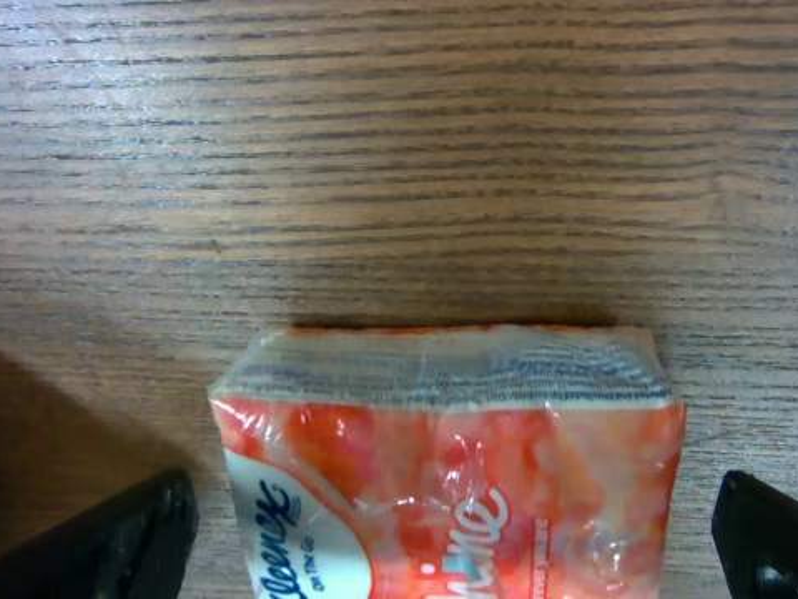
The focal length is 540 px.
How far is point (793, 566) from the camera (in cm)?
7.4
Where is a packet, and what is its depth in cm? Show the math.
Pixel: (451, 456)
Opposite edges: (226, 462), (677, 462)
Size in the image = 677 - 226 = 451 px
Actual size ≈ 6.8 cm
Distance = focal length · actual size / size in the image = 540 · 6.8 / 451 = 8.1 cm
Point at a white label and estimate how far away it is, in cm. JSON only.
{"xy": [306, 558], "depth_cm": 8.5}
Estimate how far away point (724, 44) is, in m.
0.089
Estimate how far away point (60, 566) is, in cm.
6.4
